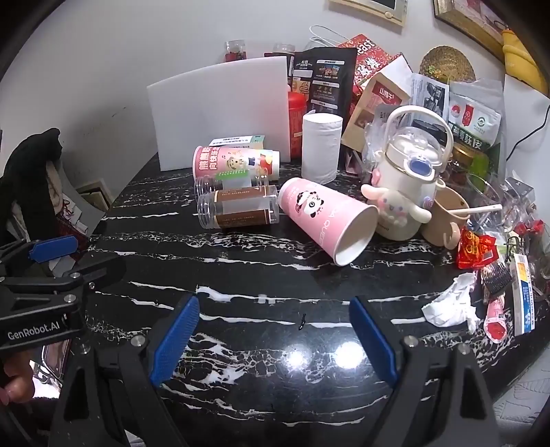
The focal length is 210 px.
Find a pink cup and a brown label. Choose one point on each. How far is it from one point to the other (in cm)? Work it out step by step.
Pink cup: pixel (342, 224), depth ≈ 22.8 cm
Brown label: pixel (249, 218), depth ≈ 30.7 cm
Gap across the image ≈ 11.4 cm
Depth gap = 30.7 − 22.8 = 7.9 cm
Straight-line distance = √(gap across the image² + depth gap²) = √(11.4² + 7.9²) = 13.9 cm
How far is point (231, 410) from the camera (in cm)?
16.4
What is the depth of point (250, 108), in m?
0.388
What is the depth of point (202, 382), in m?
0.185
